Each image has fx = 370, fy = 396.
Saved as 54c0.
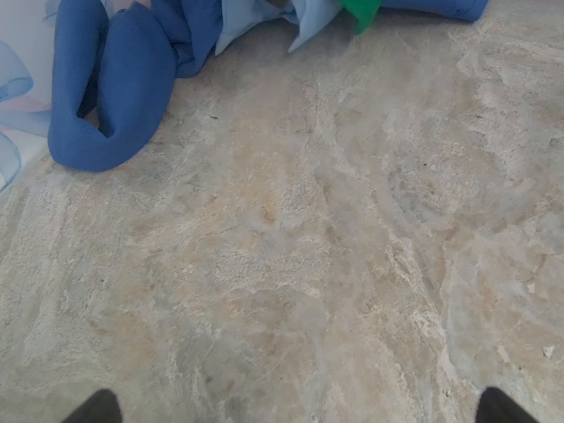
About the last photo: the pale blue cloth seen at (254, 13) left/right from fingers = Left: 0.05 metres
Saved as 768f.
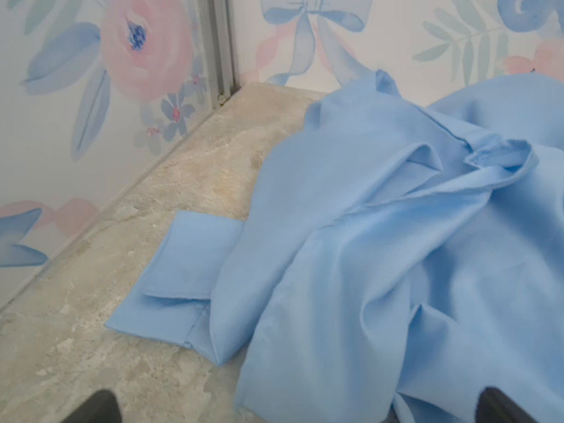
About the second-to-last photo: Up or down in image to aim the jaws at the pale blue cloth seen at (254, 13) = Up
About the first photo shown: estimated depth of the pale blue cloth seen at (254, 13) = 0.41 metres
